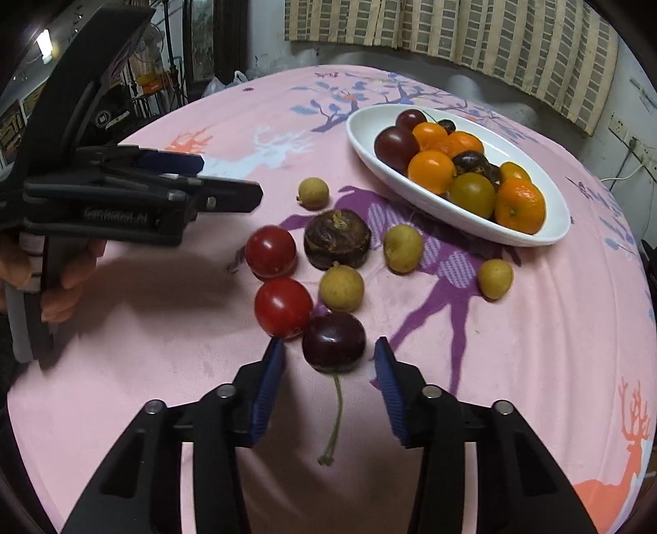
Guess how far pixel (331, 276) is from the lens. Report lengths in millimeters.
Answer:
131
Pixel (523, 160) nearer to the lens than pixel (442, 326)? Write 1 for yes and 0 for no.
Answer:
0
whats closer to the camera pixel (261, 481) or pixel (212, 217)
Answer:
pixel (261, 481)
How far from the camera would you say pixel (173, 284) is? Report lengths in millimeters.
Answer:
144
